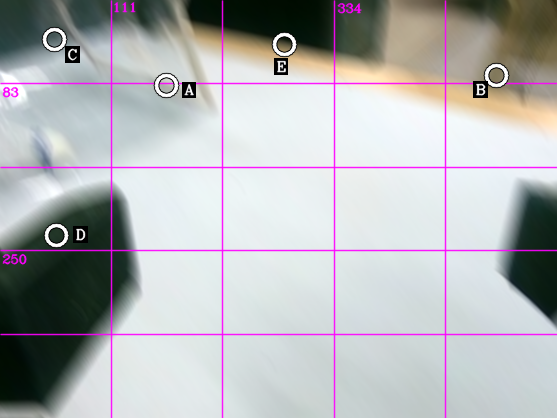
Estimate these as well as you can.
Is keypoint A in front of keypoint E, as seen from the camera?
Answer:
Yes.
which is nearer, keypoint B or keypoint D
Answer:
keypoint D
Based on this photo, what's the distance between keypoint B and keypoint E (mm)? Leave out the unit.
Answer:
809
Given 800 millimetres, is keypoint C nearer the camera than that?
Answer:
Yes.
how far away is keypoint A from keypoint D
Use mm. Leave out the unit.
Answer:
383
